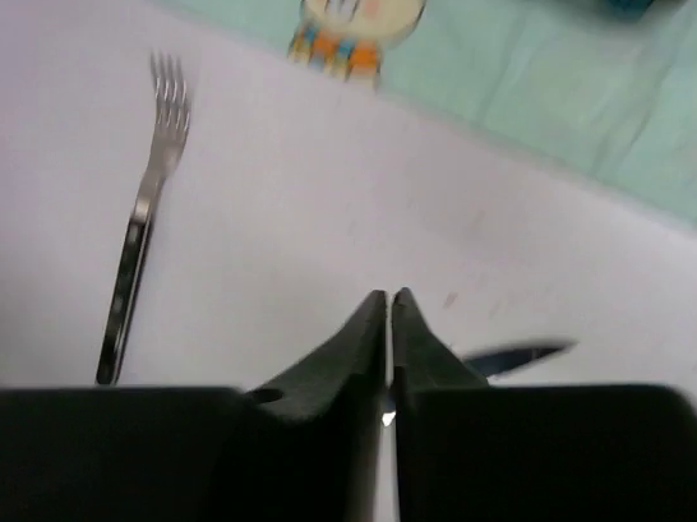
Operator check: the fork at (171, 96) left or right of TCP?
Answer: Looks like left.
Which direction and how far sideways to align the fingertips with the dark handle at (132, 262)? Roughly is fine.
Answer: Best guess: 17 centimetres to the left.
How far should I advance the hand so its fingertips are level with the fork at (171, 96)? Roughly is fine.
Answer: 19 centimetres or so.
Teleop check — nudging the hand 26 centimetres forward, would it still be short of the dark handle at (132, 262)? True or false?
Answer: False
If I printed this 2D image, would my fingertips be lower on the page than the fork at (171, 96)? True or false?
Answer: True.
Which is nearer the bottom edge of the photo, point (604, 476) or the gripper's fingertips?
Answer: Point (604, 476) is nearer the bottom of the photo than the gripper's fingertips.
